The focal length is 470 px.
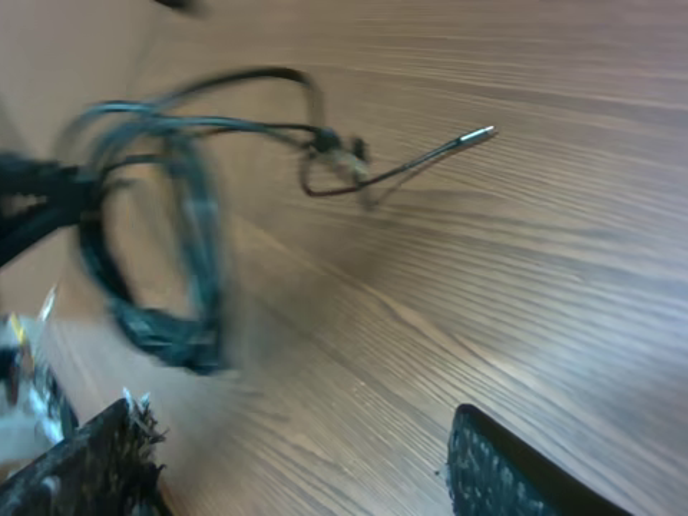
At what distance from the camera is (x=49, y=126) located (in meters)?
0.783

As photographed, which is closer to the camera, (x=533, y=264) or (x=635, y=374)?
(x=635, y=374)

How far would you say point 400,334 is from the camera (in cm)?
42.9

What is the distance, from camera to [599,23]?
1.256 feet

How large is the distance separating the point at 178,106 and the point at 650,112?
643mm

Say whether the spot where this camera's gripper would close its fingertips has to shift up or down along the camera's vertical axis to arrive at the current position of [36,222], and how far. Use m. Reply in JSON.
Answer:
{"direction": "up", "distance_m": 0.050}

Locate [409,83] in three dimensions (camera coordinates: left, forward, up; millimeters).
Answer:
(-66, 479, 177)

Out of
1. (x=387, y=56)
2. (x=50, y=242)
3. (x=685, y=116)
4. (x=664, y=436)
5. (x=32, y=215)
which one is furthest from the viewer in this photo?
(x=50, y=242)

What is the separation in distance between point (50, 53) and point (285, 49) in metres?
0.447

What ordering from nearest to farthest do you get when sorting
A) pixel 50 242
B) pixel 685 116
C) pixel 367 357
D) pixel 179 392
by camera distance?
pixel 685 116 < pixel 367 357 < pixel 179 392 < pixel 50 242

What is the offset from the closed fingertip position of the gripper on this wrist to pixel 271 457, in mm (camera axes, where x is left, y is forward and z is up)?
(69, 393, -177)

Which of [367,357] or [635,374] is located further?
[367,357]

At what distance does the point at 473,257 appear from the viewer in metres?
0.404

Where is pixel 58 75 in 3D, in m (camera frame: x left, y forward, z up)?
(0.496, 0.762, 0.318)

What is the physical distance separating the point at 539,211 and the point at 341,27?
0.332 m

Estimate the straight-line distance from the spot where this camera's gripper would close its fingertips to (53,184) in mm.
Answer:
166

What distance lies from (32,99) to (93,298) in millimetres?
358

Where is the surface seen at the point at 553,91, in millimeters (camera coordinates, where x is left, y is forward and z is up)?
(-171, 393, 137)

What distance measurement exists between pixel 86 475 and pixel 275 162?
52.8cm

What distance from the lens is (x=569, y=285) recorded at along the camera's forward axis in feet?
1.175

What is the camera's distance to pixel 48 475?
6.1 cm

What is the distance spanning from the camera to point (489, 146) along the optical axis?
41.6 cm

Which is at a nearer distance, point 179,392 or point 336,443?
point 336,443

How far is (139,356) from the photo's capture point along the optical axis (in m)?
0.666

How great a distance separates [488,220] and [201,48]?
57.3 cm

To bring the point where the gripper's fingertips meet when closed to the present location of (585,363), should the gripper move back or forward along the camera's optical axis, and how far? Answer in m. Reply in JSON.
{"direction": "forward", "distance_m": 0.248}

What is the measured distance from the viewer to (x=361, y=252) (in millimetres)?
472
